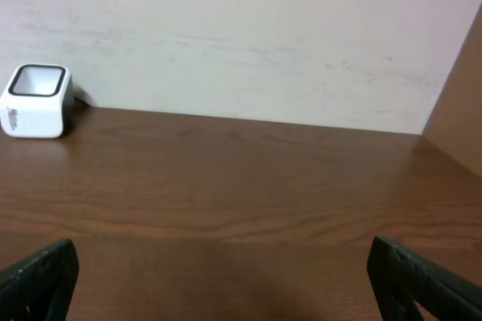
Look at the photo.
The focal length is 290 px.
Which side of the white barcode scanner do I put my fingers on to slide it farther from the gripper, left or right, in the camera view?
right
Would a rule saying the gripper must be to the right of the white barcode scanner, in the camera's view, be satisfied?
yes
